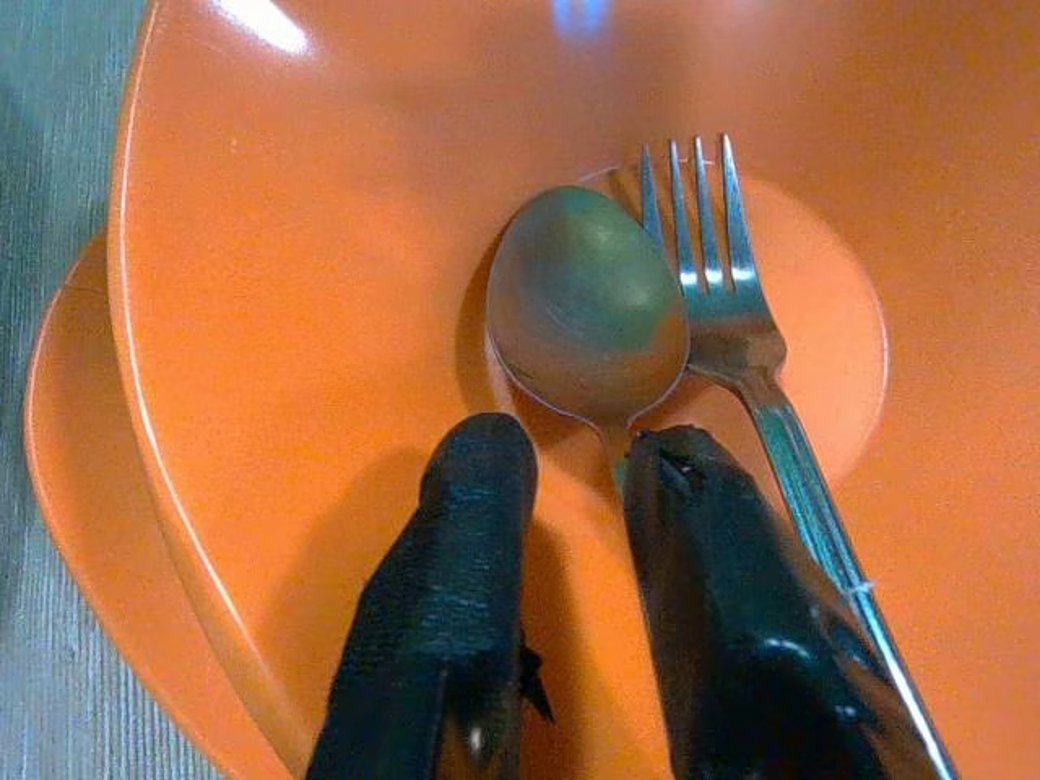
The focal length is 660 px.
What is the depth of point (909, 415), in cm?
13.8
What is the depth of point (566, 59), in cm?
13.2
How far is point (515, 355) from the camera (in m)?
0.133
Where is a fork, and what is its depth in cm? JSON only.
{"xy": [715, 277], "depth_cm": 14.4}
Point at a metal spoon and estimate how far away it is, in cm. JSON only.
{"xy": [585, 309], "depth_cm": 12.4}
